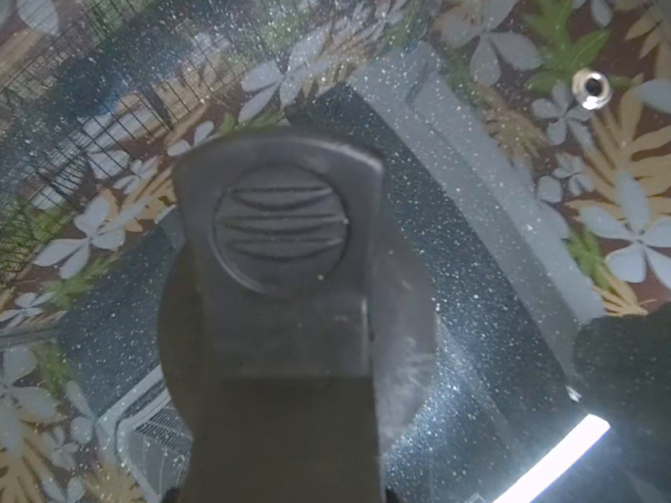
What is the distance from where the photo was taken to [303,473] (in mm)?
84

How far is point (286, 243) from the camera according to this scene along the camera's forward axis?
9.0 centimetres

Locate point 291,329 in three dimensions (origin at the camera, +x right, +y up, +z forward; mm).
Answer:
(-8, -13, 95)

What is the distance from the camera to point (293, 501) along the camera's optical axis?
0.081 metres

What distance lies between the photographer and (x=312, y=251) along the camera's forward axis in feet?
0.298

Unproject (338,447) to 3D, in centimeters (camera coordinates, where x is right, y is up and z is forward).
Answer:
(0.0, -2.9, 8.7)

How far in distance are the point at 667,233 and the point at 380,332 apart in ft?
0.458

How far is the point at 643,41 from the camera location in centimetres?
17.9

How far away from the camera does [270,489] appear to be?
82 mm

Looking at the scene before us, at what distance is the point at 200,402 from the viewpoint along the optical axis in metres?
0.091

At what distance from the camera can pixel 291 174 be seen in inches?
3.35

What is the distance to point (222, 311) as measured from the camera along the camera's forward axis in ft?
0.306

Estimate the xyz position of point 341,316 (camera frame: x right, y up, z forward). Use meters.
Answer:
(0.001, -0.011, 0.095)
